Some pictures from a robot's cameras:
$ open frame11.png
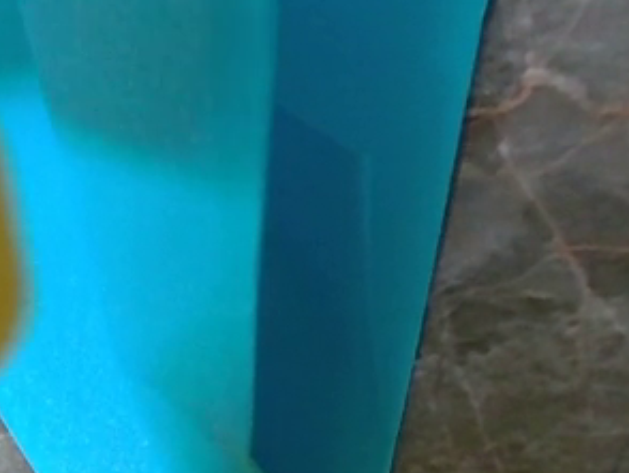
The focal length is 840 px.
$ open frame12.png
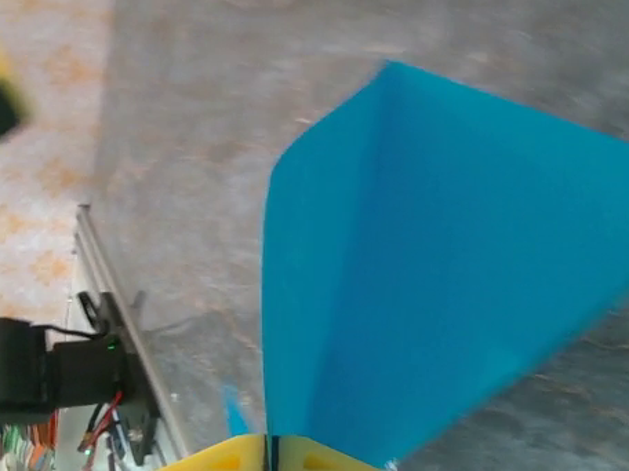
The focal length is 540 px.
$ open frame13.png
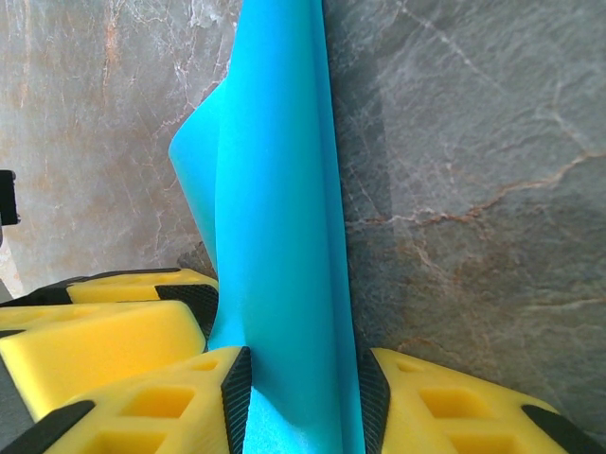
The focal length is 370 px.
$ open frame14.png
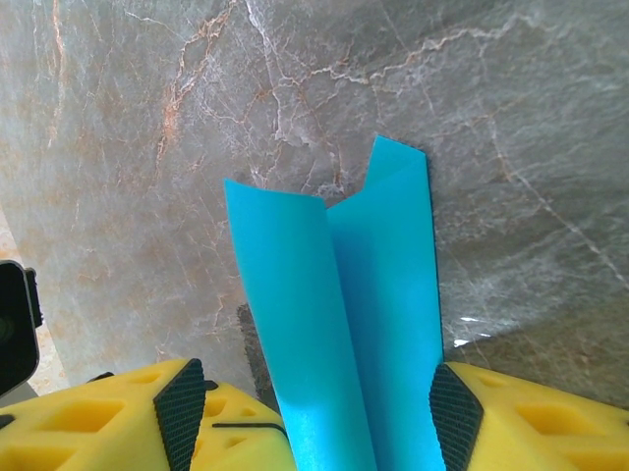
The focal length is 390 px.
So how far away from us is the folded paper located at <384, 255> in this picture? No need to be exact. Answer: around 9 cm
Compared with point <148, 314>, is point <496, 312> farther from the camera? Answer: no
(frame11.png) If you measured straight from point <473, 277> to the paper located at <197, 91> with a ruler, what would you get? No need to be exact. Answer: around 3 cm
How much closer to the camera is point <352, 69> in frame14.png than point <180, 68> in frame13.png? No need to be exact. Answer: 3 cm
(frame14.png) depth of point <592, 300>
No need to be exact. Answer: around 7 cm
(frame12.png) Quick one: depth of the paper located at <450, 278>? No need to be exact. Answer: around 16 cm
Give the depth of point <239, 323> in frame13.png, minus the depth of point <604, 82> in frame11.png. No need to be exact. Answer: 4 cm
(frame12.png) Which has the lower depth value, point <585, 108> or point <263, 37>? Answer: point <585, 108>
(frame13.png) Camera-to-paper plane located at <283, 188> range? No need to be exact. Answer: around 8 cm
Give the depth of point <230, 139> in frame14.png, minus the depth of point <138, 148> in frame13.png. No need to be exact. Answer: -3 cm
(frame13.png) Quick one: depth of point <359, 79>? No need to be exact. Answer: around 7 cm
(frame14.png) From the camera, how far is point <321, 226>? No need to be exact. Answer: around 8 cm
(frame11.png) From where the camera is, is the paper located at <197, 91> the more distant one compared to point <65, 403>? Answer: no
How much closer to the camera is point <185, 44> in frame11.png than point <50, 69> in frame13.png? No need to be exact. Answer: 13 cm
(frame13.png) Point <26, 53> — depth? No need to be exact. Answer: around 23 cm
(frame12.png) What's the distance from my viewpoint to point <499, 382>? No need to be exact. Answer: around 16 cm
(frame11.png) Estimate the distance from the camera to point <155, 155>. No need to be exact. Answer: around 8 cm
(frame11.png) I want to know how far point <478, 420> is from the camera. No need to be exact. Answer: around 7 cm
